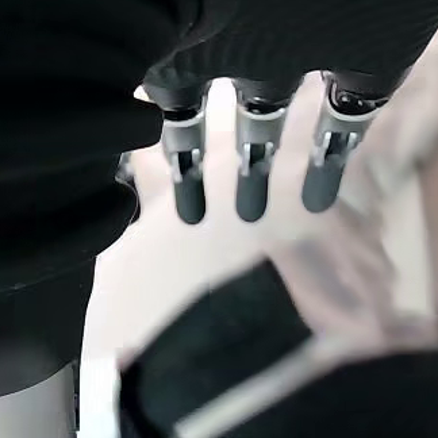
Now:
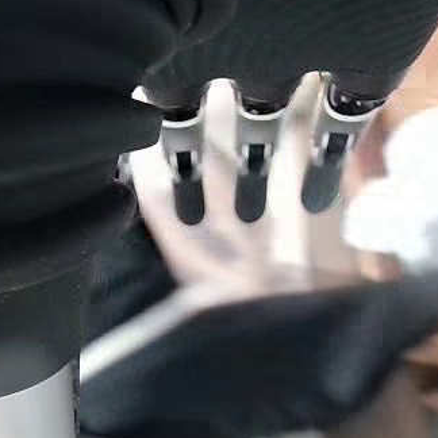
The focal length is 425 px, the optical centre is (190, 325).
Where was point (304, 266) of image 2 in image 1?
[431, 316]
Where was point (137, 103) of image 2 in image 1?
on the gripper
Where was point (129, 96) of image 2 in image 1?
on the gripper
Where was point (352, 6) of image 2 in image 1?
on the gripper
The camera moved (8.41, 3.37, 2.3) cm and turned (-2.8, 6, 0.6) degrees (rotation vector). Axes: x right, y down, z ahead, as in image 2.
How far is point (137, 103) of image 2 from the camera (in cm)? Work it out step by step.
In image 1: it moves with the camera, so can't triangulate
Estimated depth ≈ 6.3 cm
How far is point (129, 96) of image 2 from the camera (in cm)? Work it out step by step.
In image 1: it moves with the camera, so can't triangulate
Estimated depth ≈ 6.2 cm
